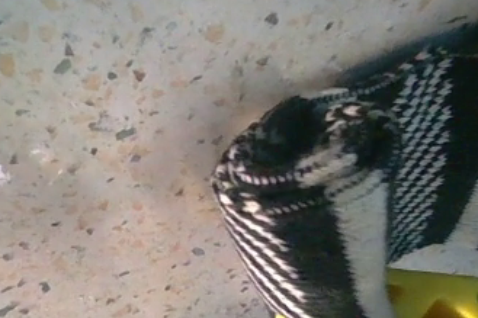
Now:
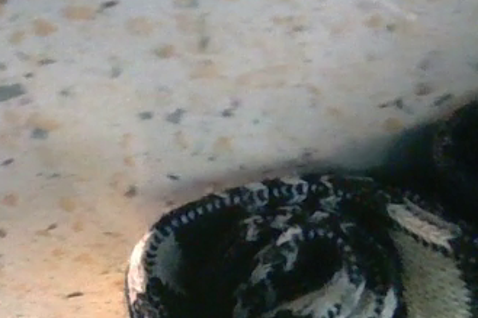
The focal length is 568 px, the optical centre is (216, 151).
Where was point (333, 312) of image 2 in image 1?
moved
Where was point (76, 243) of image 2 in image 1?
[136, 233]
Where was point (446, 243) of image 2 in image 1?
moved
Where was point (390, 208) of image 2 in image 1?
moved
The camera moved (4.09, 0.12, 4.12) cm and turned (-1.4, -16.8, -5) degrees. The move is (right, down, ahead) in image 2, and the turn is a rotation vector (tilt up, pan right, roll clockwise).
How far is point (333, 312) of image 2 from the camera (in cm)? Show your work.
Same point in image 1: it moved, so can't triangulate
Estimated depth ~ 7.4 cm
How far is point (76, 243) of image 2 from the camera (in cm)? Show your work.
Same point in image 1: (136, 233)
Lens distortion: small
Corrected for the turn = (136, 233) rotated by (1.4, 16.8, 5) degrees = (297, 219)
Shift in x = 297 - 76 = 221 px
Pixels from centre = 297 - 216 = 81 px
Depth = (focal length * move right - pixels from centre * move ahead) / shift = (568 * 4.09 - 81 * 4.12) / 221 = (2323.12 - 333.72) / 221 = 1989.4 / 221 = 9.0 cm
